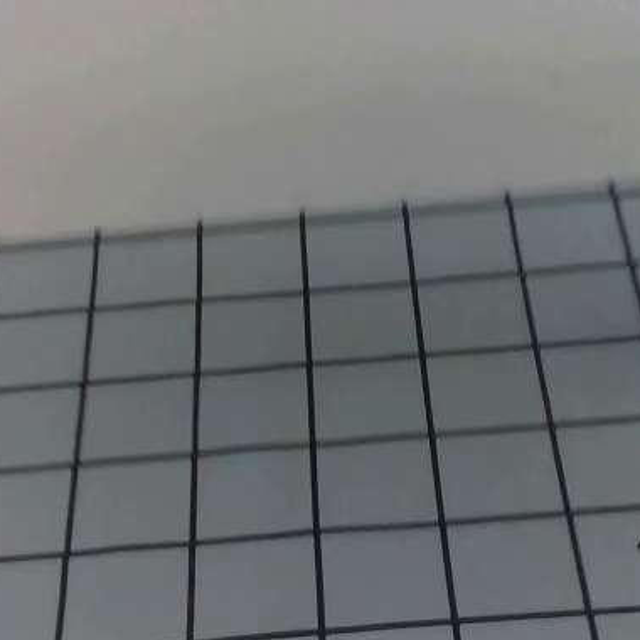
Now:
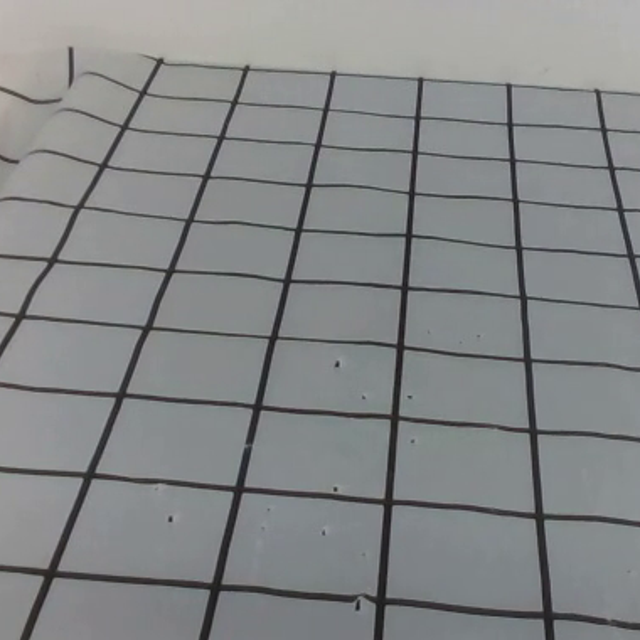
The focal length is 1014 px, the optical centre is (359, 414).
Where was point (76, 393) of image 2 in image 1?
out of view
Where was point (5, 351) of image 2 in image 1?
out of view
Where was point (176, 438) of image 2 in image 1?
out of view
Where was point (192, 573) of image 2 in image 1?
out of view
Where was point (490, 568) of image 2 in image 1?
out of view
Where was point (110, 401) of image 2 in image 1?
out of view
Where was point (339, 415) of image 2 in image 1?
out of view
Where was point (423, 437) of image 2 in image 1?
out of view
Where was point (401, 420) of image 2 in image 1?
out of view
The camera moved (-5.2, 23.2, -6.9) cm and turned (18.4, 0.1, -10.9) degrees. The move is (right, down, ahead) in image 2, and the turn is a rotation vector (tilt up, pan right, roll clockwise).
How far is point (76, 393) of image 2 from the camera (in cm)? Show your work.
Same point in image 1: out of view, so can't triangulate
Depth by eye: about 33.5 cm
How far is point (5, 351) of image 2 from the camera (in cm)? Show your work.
Same point in image 1: out of view, so can't triangulate
Depth by eye: about 35.0 cm
